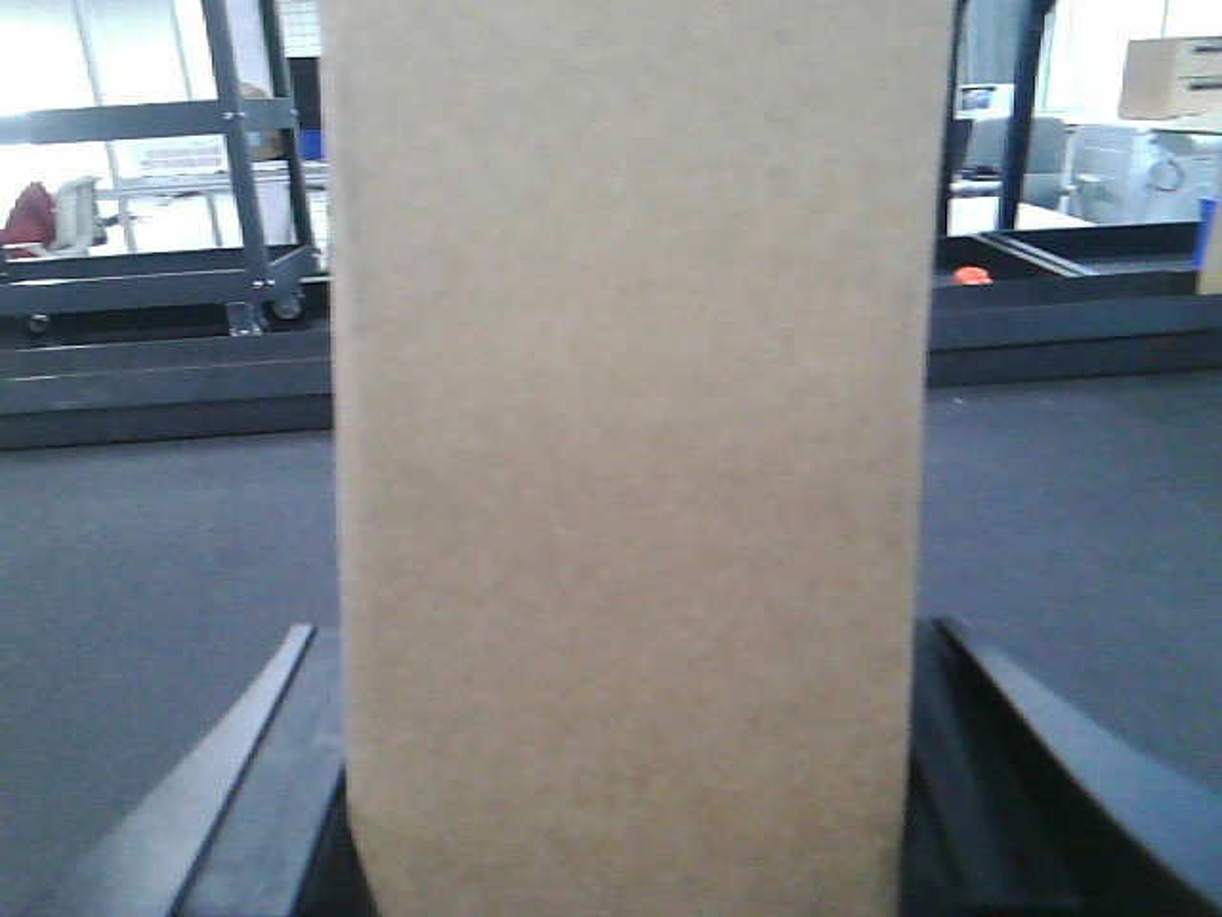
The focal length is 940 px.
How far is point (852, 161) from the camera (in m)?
0.075
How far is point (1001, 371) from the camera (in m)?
1.061
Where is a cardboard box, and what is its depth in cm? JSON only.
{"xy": [631, 440], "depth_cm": 7.6}
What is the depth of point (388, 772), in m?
0.082
